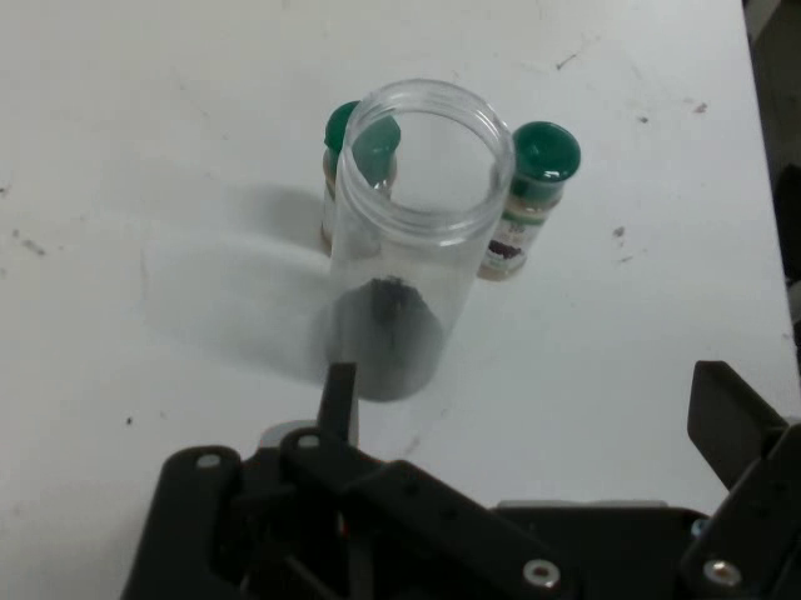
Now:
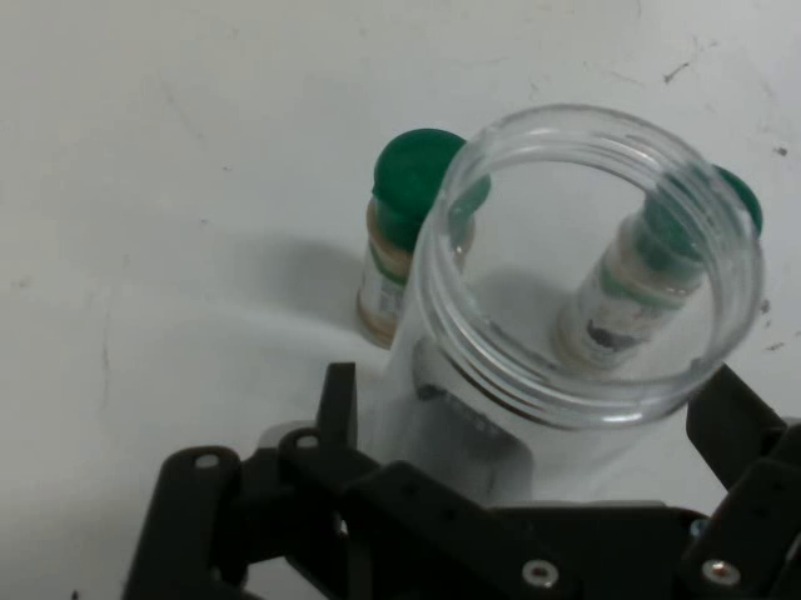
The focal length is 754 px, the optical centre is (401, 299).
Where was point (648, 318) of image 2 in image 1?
[517, 231]
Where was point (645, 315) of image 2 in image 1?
[514, 230]
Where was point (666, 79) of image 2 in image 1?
[558, 67]
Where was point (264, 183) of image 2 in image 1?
[252, 147]
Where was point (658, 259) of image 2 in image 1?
[520, 187]
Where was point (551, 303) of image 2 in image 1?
hidden
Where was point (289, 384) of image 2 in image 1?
[273, 287]
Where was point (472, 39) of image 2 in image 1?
[409, 37]
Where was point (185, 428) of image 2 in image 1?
[201, 316]
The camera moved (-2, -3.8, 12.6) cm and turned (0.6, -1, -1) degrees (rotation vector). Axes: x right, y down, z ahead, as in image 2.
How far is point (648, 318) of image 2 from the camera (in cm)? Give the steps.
Match in image 1: (517, 231)
Lens distortion: small
Without the rotation = (517, 231) rotated by (-0.6, 1, 1) degrees = (532, 241)
Shift in x = 532 - 648 = -116 px
Pixels from centre = 532 - 401 = 131 px
Depth = (focal length × move right - pixels from centre × move ahead) / shift = (754 × (-2) - 131 × 12.6) / (-116) = (-1508 - 1650.6) / (-116) = -3158.6 / (-116) = 27.2 cm
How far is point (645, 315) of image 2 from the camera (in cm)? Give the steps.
Match in image 1: (514, 230)
Lens distortion: small
Without the rotation = (514, 230) rotated by (-0.6, 1, 1) degrees = (529, 240)
Shift in x = 529 - 645 = -116 px
Pixels from centre = 529 - 401 = 128 px
Depth = (focal length × move right - pixels from centre × move ahead) / shift = (754 × (-2) - 128 × 12.6) / (-116) = (-1508 - 1612.8) / (-116) = -3120.8 / (-116) = 26.9 cm
